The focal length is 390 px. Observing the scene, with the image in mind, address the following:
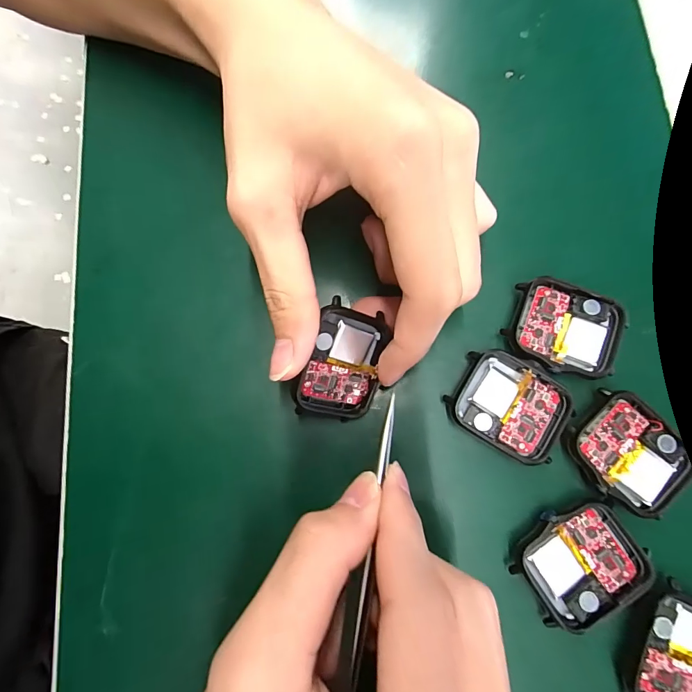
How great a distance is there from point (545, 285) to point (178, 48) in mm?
193

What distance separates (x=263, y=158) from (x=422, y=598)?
5.66 inches

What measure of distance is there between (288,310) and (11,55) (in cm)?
159.7

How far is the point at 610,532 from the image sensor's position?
0.156m

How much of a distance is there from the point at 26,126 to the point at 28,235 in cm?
32.2

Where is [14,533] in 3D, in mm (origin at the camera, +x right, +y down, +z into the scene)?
(-237, 134, 281)

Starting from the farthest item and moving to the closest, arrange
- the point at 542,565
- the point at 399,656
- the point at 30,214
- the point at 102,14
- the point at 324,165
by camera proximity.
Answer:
1. the point at 30,214
2. the point at 102,14
3. the point at 542,565
4. the point at 324,165
5. the point at 399,656

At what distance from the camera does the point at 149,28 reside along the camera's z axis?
17.2 centimetres

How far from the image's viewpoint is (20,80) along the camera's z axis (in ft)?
3.650

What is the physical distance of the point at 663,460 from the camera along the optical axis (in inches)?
6.30

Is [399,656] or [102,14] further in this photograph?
[102,14]

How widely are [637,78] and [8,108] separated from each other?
150.0 centimetres

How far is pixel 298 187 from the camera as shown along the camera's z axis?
0.137m

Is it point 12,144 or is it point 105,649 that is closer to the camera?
point 105,649

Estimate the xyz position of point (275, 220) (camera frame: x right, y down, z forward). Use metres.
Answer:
(-0.025, -0.044, 0.138)

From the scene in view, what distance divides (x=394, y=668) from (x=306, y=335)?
99mm

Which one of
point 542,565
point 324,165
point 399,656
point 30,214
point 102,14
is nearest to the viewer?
point 399,656

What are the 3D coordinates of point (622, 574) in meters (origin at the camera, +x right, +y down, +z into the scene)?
(0.108, 0.089, 0.153)

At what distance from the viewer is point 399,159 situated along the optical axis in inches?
4.43

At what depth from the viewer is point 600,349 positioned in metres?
0.170

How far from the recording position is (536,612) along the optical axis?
16.2 cm

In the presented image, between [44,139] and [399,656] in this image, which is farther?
[44,139]

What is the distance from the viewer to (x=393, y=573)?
0.112 meters
